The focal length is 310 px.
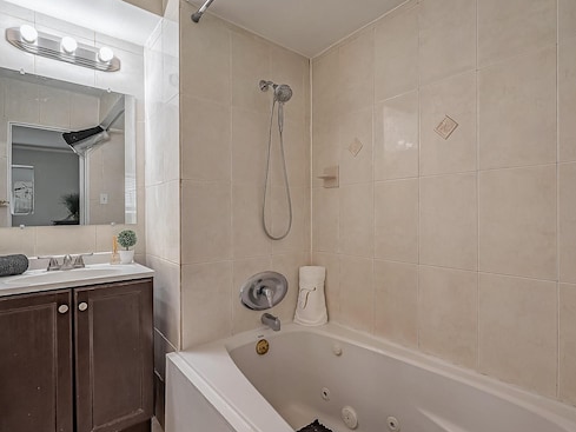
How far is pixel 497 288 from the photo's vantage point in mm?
1132

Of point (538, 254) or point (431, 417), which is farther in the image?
point (431, 417)

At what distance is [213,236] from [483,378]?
1320 millimetres

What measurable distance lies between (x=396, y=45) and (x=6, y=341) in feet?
6.79

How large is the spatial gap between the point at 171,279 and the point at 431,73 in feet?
5.16

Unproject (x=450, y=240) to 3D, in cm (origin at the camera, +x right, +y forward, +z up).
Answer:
(69, 126, -10)

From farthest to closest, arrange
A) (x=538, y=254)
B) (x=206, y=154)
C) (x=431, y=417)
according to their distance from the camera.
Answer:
1. (x=206, y=154)
2. (x=431, y=417)
3. (x=538, y=254)

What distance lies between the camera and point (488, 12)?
112cm

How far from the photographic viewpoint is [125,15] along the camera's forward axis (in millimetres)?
1674

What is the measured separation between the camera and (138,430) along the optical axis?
64.9 inches

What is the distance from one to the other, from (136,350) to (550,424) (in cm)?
165

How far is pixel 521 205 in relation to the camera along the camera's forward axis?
1058mm

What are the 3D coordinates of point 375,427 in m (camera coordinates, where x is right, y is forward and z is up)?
(0.40, 1.42, -0.95)

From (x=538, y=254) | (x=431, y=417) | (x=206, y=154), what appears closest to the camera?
(x=538, y=254)

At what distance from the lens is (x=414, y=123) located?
1377 millimetres

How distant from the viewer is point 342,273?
178 cm

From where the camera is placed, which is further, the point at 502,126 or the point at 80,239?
the point at 80,239

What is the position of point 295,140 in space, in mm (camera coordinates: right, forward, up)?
(53, 1910, 470)

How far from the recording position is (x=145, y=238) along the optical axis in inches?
78.1

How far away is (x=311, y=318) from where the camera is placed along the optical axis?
182 centimetres

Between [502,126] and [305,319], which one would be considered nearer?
[502,126]

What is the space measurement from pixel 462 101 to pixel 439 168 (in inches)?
11.1

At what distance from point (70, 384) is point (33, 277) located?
1.61 ft
